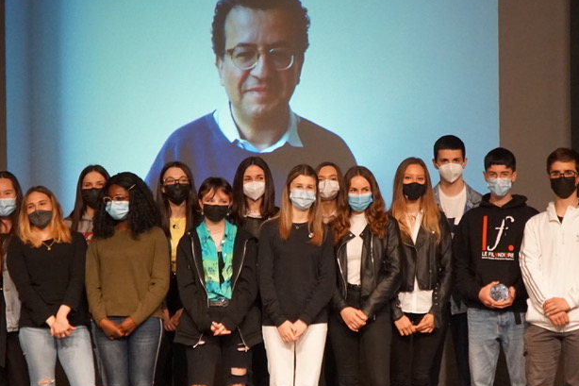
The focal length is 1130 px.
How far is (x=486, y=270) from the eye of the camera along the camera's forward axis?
577cm

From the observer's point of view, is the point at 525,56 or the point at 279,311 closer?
the point at 279,311

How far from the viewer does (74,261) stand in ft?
18.9

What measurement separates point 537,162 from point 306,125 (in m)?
1.54

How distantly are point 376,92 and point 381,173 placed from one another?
1.73 feet

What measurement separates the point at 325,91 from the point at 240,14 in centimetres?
74

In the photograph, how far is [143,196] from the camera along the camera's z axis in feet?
19.1

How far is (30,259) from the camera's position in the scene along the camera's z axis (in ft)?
18.9

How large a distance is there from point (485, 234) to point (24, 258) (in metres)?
2.36

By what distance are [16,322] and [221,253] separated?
1145mm

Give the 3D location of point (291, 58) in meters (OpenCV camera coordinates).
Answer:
(0.02, -0.87, 7.42)

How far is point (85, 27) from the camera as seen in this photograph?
7432 mm

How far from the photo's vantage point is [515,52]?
744 centimetres

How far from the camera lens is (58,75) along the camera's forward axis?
24.3 ft

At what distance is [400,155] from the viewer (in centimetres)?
741

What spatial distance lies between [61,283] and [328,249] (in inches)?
53.9

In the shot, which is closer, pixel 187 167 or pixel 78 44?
pixel 187 167

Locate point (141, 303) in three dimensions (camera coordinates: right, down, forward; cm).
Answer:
(-74, 56, 568)

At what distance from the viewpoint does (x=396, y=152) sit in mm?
7404

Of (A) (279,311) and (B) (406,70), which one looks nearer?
(A) (279,311)

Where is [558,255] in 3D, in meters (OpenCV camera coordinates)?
(1.34, 0.31, 5.60)
